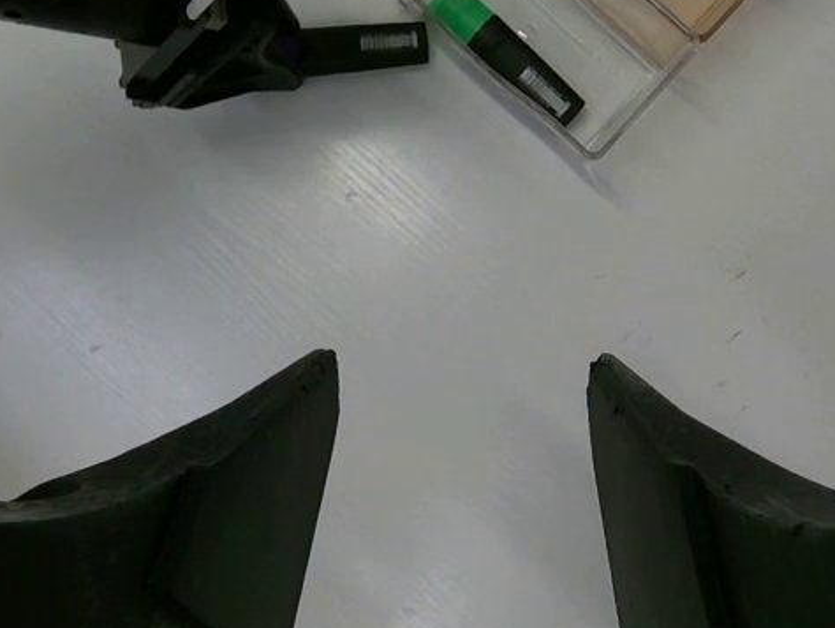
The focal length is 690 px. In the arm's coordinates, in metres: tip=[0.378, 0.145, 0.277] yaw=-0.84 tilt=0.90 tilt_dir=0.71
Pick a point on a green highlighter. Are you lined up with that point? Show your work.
Green highlighter: pixel (458, 9)
Spot straight below the gripper: (474, 323)
Error right in the image: about -0.009 m
Error up in the image: about 0.176 m
Image right, in the arm's axes = (cos(yaw), sin(yaw)) = (cos(-0.84), sin(-0.84)) = (0.667, -0.745)
Image up, in the arm's axes = (-sin(yaw), cos(yaw)) = (0.745, 0.667)
Move = error right * image right + error up * image up = -0.009 * (0.667, -0.745) + 0.176 * (0.745, 0.667) = (0.125, 0.124) m
Goal = tip + move = (0.378, 0.145) + (0.125, 0.124) = (0.503, 0.269) m
Length of the move = sqrt(0.125^2 + 0.124^2) = 0.176 m
Lined up (within 0.02 m)? 0.176 >= 0.02, so no
